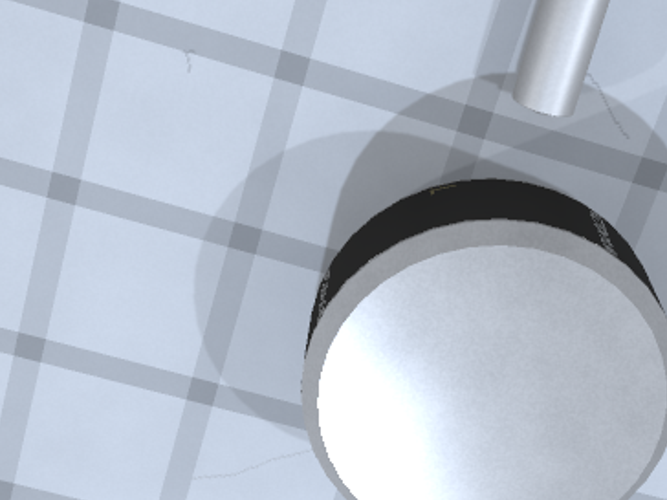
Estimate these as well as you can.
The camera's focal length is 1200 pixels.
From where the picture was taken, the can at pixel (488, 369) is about 26.1 cm away.
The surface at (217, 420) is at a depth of 31.0 cm.
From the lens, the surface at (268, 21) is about 26.9 cm away.
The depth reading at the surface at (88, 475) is 31.8 cm.
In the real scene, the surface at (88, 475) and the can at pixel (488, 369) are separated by 11.7 cm, point to point.
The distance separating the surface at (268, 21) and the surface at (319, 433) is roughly 9.2 cm.
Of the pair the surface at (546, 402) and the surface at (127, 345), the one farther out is the surface at (127, 345).
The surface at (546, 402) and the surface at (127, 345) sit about 10.6 cm from each other.
